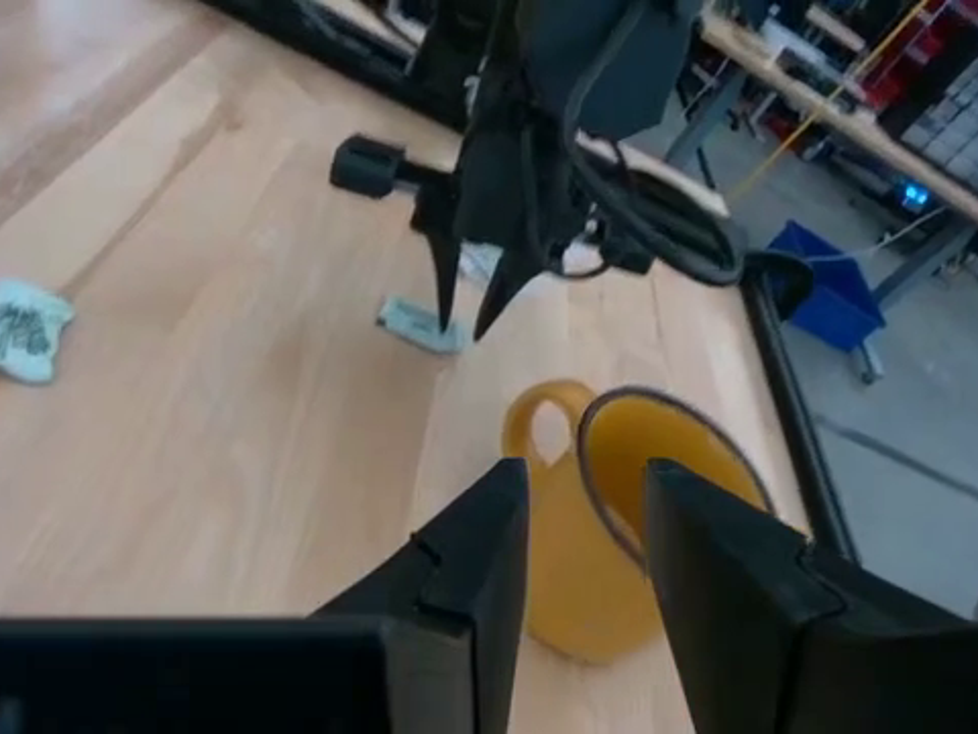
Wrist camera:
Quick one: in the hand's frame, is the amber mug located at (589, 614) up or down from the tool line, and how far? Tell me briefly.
The gripper should go 14.5 centimetres down.

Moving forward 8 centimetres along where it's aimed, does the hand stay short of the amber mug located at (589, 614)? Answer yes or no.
yes

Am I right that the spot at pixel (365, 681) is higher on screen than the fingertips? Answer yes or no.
No.

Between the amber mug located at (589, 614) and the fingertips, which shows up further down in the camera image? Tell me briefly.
The amber mug located at (589, 614) is further down in the camera image.

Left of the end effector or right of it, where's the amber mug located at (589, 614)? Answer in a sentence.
In the photo, the amber mug located at (589, 614) is found to the right of the gripper.

